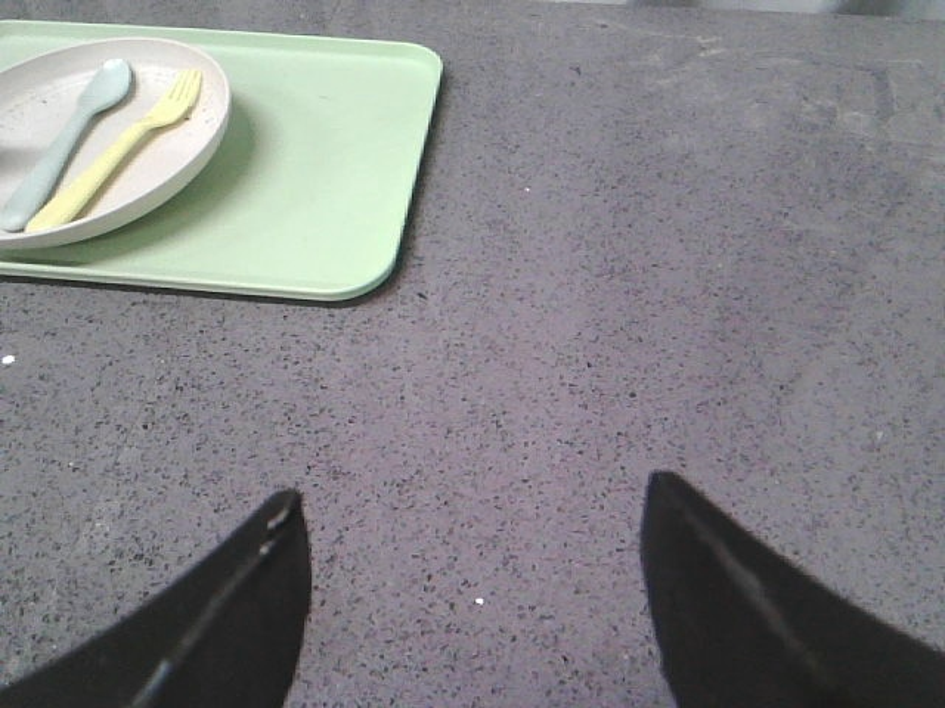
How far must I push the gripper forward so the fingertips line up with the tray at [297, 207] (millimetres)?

345 millimetres.

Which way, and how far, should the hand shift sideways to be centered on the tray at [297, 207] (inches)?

Left by 4.3 inches.

